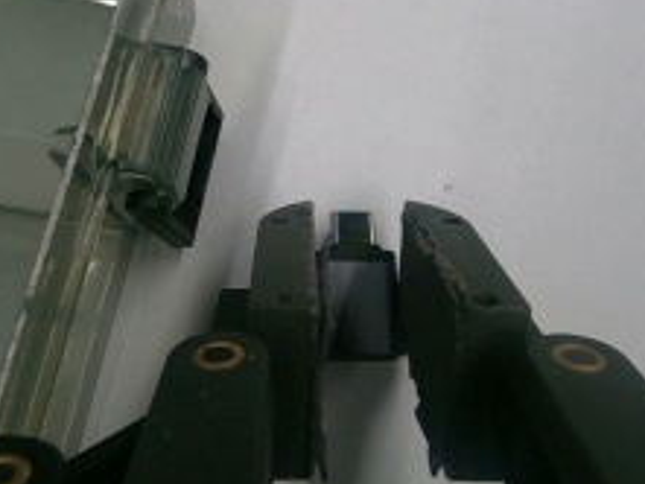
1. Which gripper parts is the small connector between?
Fingers
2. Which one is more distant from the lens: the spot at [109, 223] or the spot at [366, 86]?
the spot at [366, 86]
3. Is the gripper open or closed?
Open
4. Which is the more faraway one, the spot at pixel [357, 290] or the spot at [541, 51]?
the spot at [541, 51]
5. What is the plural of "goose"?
Geese
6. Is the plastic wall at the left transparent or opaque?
Transparent
